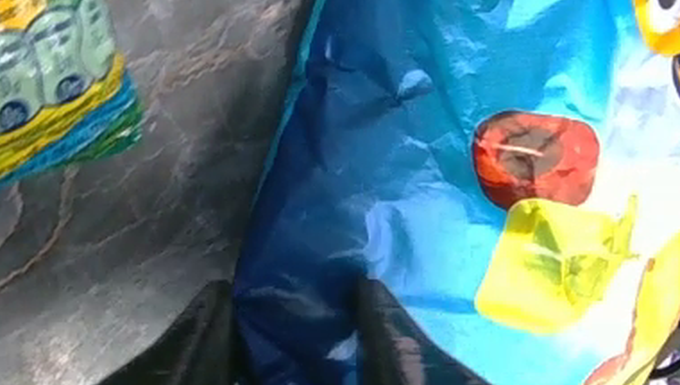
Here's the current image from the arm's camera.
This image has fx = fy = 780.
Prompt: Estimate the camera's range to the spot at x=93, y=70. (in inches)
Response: 3.9 inches

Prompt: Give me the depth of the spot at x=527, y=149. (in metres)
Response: 0.151 metres

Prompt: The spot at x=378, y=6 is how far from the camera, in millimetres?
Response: 139 millimetres

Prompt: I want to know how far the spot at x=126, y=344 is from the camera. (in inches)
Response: 5.8 inches

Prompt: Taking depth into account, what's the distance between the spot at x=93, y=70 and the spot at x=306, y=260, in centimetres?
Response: 5.3 centimetres

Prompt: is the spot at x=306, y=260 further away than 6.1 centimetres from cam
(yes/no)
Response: Yes

